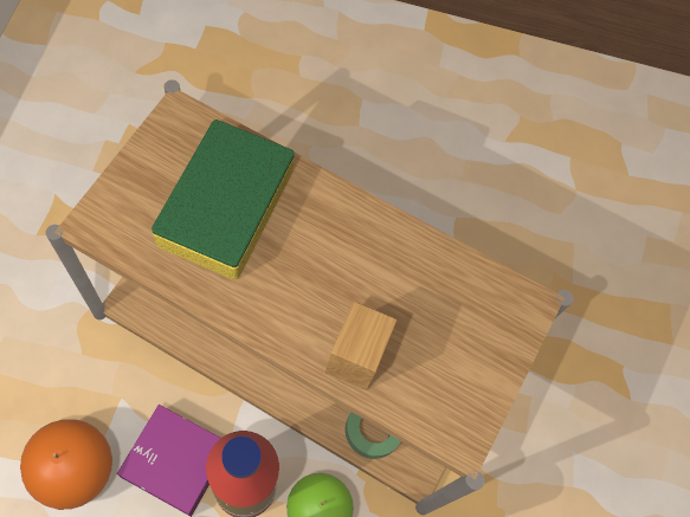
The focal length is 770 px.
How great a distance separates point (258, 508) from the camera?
667 millimetres

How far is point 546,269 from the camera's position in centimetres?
87.0

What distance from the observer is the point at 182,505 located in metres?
0.697

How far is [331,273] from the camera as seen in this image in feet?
2.056

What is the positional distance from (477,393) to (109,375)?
38.3 centimetres

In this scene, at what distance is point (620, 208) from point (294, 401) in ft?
1.456

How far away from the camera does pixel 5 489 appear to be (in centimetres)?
71.3

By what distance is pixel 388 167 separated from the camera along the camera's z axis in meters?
0.903

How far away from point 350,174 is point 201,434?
346 millimetres

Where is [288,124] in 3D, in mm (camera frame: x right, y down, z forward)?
(-67, -158, 912)

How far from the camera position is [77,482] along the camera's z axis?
66.0 cm

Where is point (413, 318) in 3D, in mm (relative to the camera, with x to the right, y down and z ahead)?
(55, 48, 618)

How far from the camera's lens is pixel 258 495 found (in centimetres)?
61.1

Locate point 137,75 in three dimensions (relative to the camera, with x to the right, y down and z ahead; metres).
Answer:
(-0.249, -0.221, 0.919)

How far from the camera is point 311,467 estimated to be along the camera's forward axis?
29.66 inches

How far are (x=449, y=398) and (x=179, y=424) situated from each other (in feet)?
0.915
